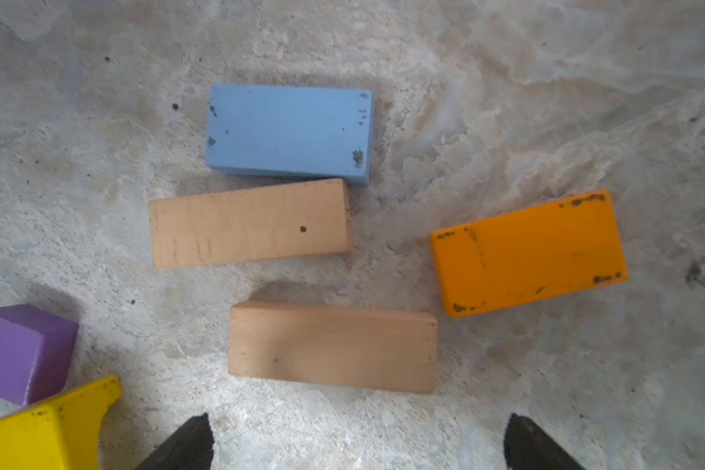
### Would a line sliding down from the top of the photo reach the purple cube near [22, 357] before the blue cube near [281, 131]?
no

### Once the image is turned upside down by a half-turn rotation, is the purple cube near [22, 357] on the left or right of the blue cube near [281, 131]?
right

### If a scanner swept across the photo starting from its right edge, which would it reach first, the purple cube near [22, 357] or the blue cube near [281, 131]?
the blue cube

